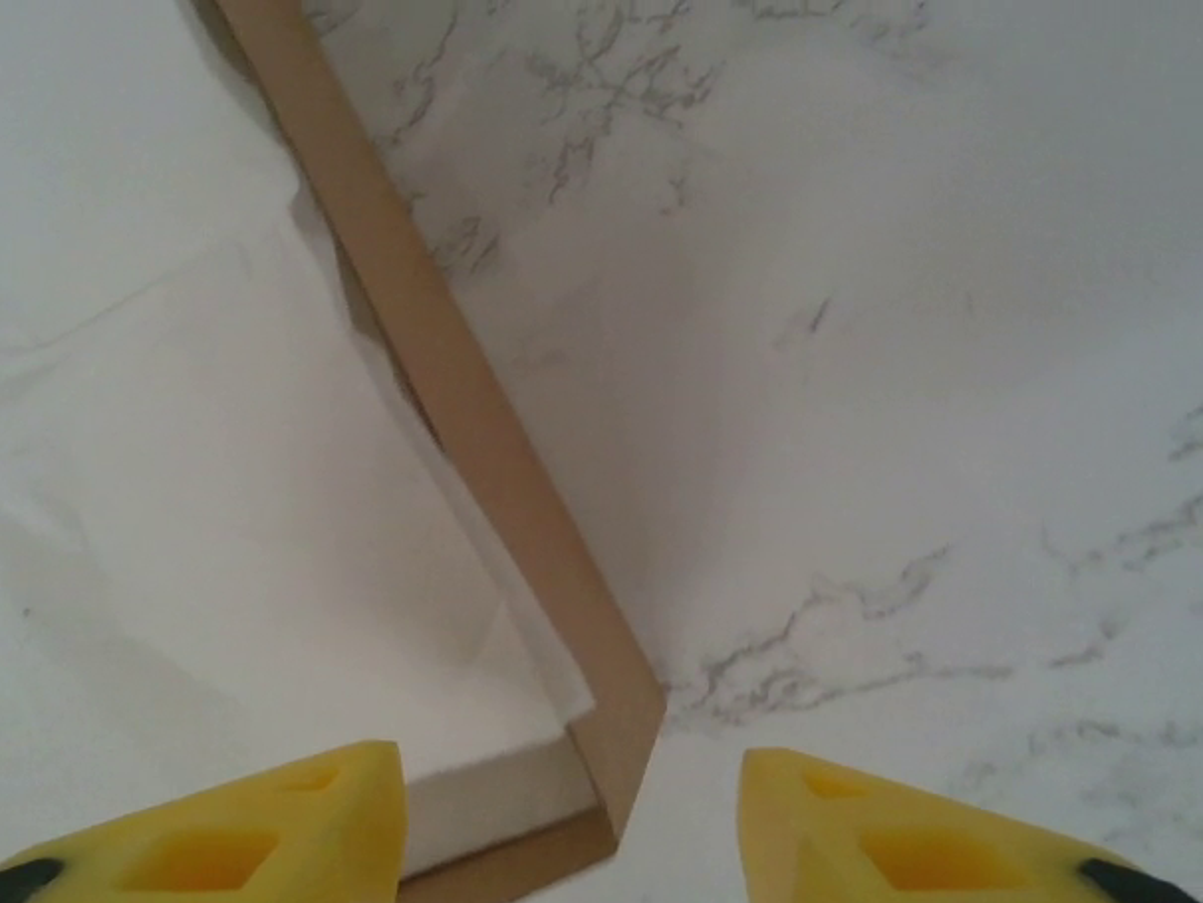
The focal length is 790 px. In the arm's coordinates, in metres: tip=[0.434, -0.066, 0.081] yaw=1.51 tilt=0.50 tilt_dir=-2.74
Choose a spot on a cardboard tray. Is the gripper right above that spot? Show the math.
Cardboard tray: at (270, 40)
Spot straight below the gripper: (603, 729)
Offset right in the image ≈ -0.058 m
Offset up in the image ≈ 0.109 m
Image right, in the arm's axes = (cos(yaw), sin(yaw)) = (cos(1.51), sin(1.51)) = (0.061, 0.998)
Image up, in the arm's axes = (-sin(yaw), cos(yaw)) = (-0.998, 0.061)
Move = offset right × image right + offset up × image up = -0.058 × (0.061, 0.998) + 0.109 × (-0.998, 0.061) = (-0.112, -0.051) m
Goal = tip + move = (0.434, -0.066) + (-0.112, -0.051) = (0.322, -0.117) m
Length of the move = √((-0.112)² + (-0.051)²) = 0.123 m
Lined up (within 0.02 m)? 0.123 ≥ 0.02, so no
